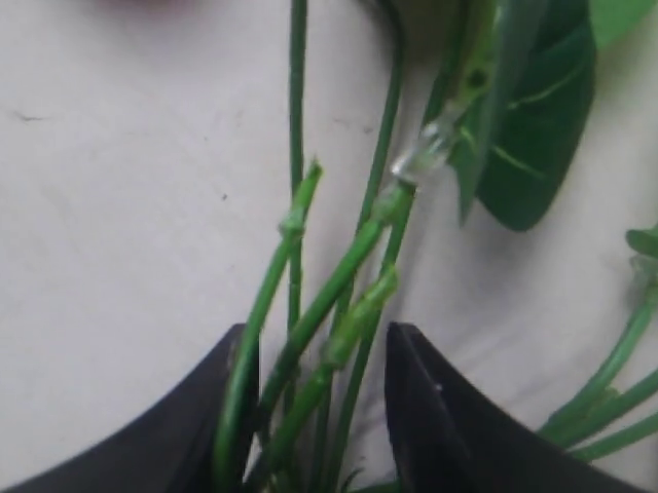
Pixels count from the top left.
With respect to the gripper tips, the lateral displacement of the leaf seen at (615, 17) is 64 mm right.
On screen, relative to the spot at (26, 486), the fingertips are higher.
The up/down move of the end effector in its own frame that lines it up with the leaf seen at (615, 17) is 75 mm up.
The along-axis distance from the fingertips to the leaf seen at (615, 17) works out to 19 mm.
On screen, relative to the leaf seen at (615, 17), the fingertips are lower.
